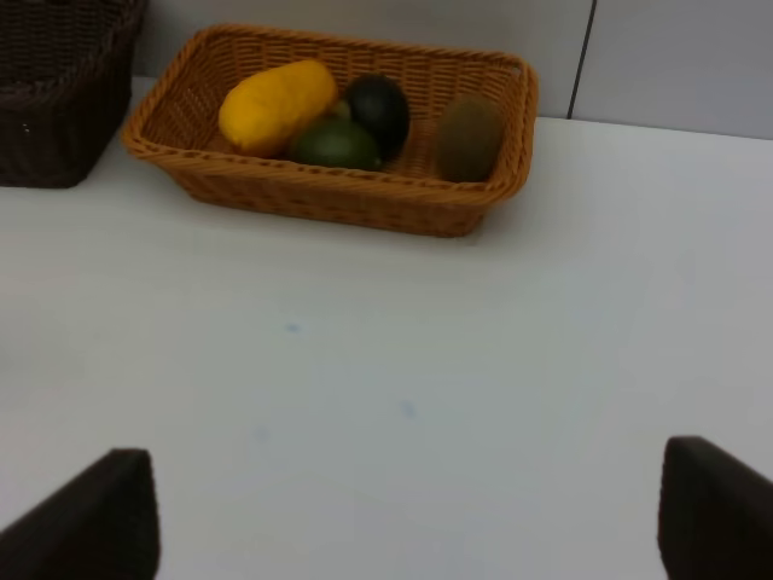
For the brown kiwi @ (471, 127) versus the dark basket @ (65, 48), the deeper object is the dark basket.
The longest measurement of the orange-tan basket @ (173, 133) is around 11.7 inches.
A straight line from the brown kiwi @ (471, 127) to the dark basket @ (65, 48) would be 15.3 inches long.
